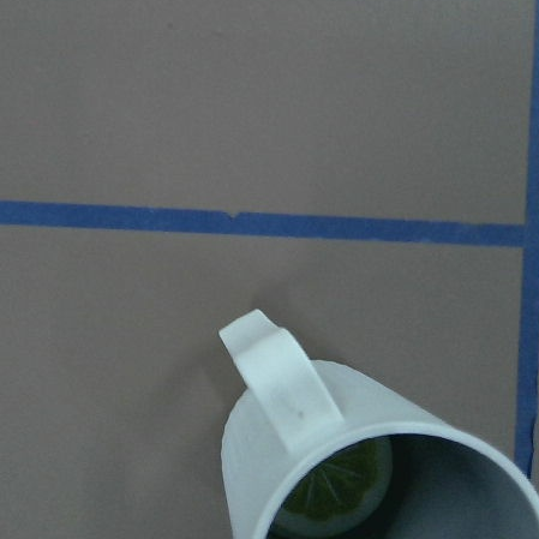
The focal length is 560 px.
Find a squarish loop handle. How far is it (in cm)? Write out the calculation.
Pixel: (274, 365)
Endpoints: (253, 393), (308, 360)
Size in the image = √((308 - 253)² + (393 - 360)²) = 64 px
True size ≈ 1.9 cm
Distance from the camera = focal length × true size / size in the image = 560 × 1.9 / 64 = 16.6 cm
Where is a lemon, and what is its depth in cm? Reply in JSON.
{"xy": [335, 497], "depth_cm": 21.9}
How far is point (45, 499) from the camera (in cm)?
23.1
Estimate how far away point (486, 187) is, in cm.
24.5
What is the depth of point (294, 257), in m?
0.239
